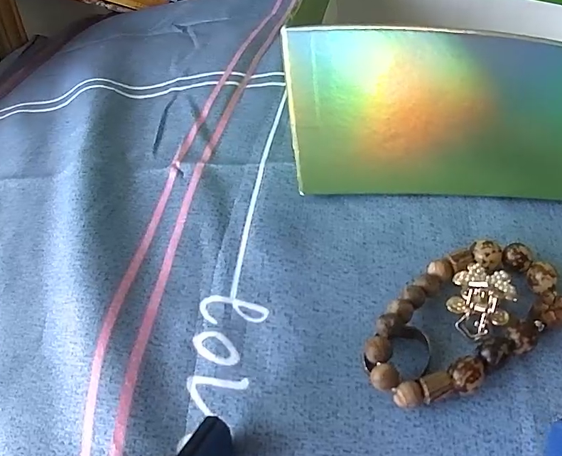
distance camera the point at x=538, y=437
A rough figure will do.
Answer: approx. 10 centimeters
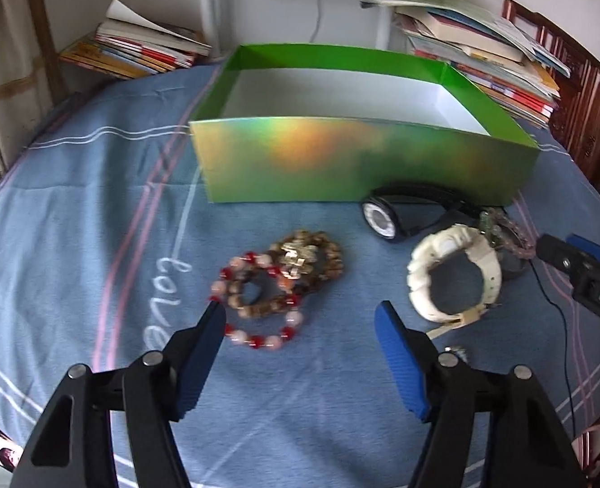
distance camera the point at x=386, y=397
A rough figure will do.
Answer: approx. 13 centimeters
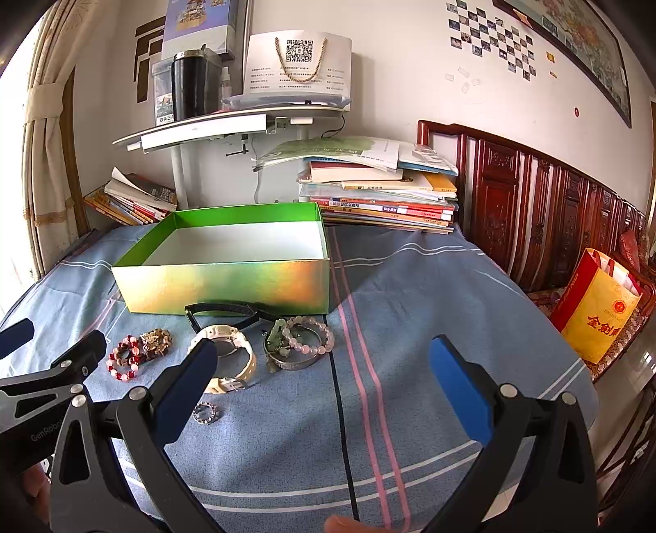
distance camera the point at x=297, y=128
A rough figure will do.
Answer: approx. 57 centimeters
